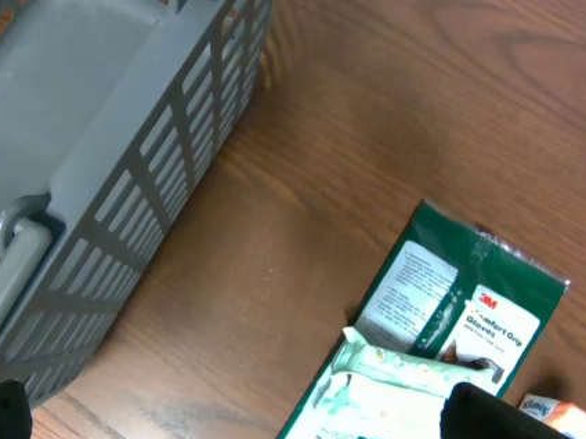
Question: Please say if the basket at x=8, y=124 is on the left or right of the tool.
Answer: For the basket at x=8, y=124, it's left.

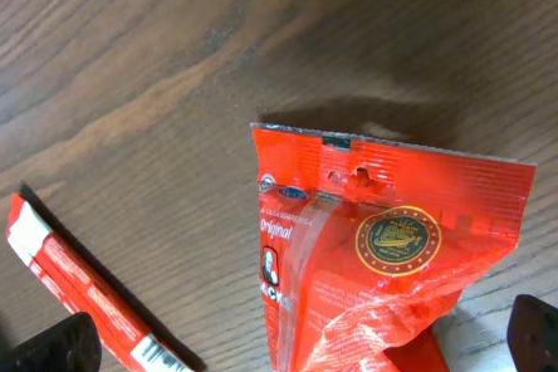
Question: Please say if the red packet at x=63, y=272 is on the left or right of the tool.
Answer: For the red packet at x=63, y=272, it's left.

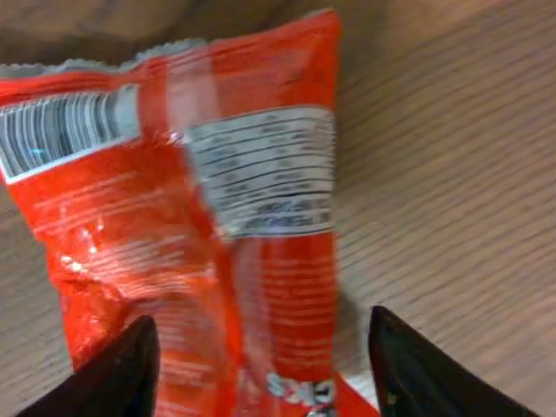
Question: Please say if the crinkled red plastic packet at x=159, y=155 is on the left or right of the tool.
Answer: For the crinkled red plastic packet at x=159, y=155, it's left.

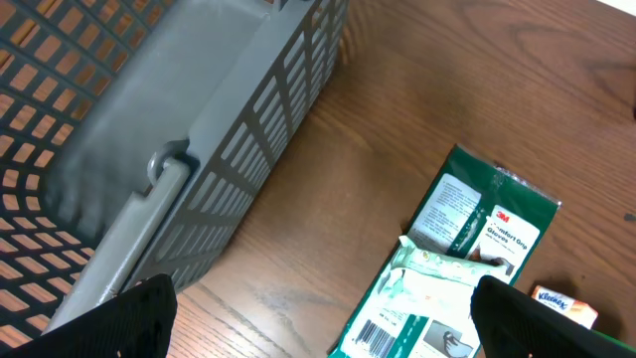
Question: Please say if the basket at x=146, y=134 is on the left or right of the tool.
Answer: For the basket at x=146, y=134, it's left.

